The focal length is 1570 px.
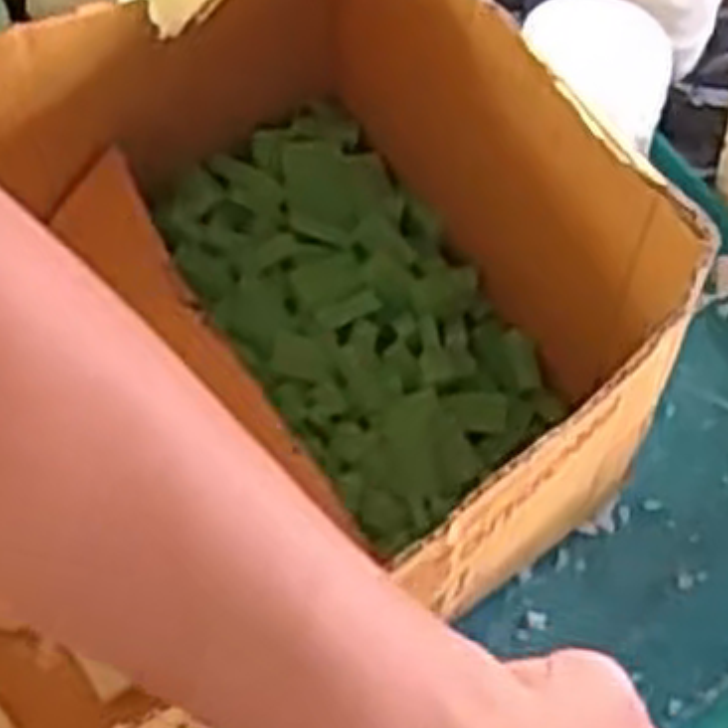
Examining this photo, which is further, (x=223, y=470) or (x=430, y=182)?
(x=430, y=182)

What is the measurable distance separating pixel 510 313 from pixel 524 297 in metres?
0.012

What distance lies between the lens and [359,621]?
387 mm

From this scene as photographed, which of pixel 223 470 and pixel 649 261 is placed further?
pixel 649 261

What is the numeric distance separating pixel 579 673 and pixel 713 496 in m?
0.251

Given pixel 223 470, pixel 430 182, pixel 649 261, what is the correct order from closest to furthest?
pixel 223 470, pixel 649 261, pixel 430 182

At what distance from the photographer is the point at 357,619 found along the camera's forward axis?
0.387 meters

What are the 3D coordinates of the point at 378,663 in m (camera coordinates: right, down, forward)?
(0.004, 0.071, 0.384)

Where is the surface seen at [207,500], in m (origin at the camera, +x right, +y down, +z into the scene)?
(-0.035, 0.030, 0.363)

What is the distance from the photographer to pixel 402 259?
69.1 centimetres

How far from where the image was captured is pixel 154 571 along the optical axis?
0.360 meters

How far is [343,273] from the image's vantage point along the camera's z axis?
27.11 inches

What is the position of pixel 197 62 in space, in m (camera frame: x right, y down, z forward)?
(-0.068, -0.123, 0.646)

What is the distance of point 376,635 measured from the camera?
389 mm

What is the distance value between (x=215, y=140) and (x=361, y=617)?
347 mm

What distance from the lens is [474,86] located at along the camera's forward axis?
60.3cm

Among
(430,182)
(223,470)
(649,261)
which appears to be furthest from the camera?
(430,182)

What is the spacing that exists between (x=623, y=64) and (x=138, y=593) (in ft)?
1.392

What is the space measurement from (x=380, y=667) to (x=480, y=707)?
0.032 m

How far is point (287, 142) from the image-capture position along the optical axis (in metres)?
0.706

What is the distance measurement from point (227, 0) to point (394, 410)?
0.182 m

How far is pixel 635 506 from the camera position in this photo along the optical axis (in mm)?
689
